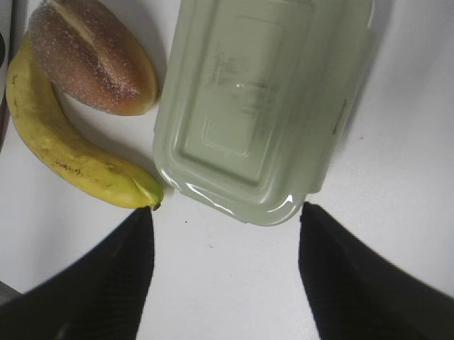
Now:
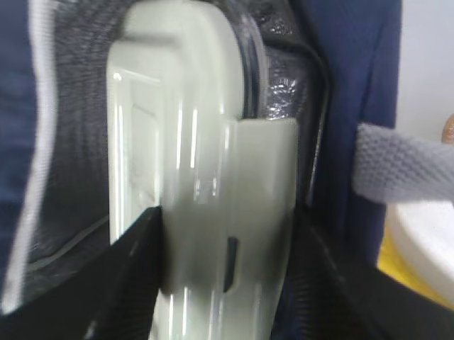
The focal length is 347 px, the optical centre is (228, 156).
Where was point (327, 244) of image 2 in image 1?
on the gripper
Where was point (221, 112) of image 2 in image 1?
out of view
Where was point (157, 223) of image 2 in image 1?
on the gripper
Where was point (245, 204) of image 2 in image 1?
out of view
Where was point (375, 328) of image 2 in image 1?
on the gripper
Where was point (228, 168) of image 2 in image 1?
out of view
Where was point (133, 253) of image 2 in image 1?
on the gripper
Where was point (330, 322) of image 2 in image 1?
on the gripper
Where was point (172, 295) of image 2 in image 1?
out of view
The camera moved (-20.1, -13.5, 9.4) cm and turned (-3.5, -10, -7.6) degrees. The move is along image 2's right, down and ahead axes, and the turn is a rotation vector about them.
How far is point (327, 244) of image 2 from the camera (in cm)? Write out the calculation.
Match in image 1: it moves with the camera, so can't triangulate
Depth by eye ≈ 9.1 cm
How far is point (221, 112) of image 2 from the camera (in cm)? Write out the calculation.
Match in image 1: out of view, so can't triangulate
Depth by eye ≈ 8.8 cm
